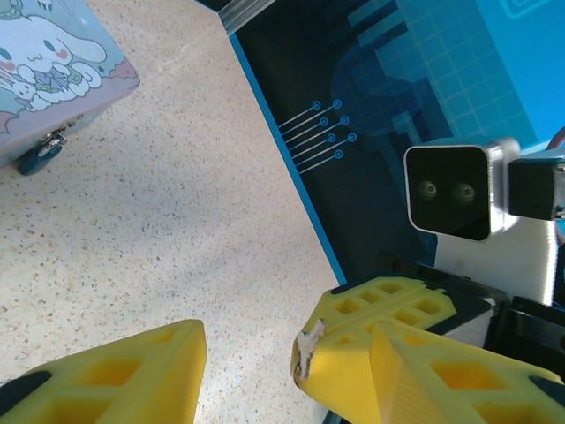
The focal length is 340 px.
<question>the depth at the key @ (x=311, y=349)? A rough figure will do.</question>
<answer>11cm</answer>
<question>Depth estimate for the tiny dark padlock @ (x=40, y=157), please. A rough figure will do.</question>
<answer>25cm</answer>
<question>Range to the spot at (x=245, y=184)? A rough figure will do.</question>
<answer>53cm</answer>
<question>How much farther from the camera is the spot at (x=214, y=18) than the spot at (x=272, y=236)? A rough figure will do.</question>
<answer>13cm</answer>
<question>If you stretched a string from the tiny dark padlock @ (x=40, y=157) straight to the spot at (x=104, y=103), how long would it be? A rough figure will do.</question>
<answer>6cm</answer>
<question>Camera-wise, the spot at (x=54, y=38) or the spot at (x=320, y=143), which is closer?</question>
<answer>the spot at (x=54, y=38)</answer>
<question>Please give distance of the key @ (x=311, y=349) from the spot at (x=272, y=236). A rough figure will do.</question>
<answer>43cm</answer>
